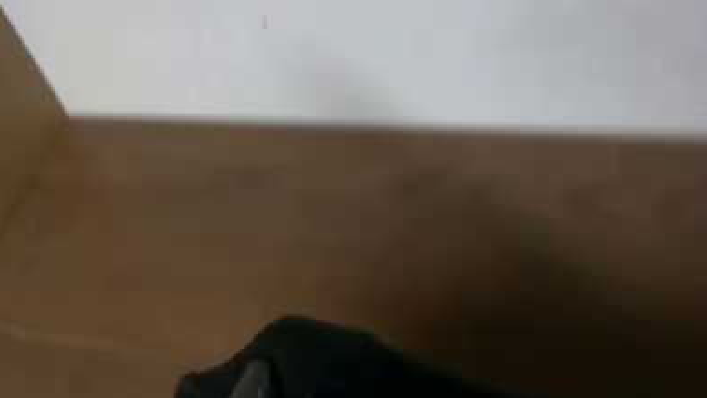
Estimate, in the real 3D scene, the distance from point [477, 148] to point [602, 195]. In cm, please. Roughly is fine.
15 cm

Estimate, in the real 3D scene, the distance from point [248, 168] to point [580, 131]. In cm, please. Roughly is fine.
42 cm

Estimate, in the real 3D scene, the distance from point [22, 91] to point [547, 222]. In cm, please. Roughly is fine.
69 cm

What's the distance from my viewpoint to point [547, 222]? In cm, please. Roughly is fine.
69 cm

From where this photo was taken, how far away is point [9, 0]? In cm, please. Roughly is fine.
68 cm

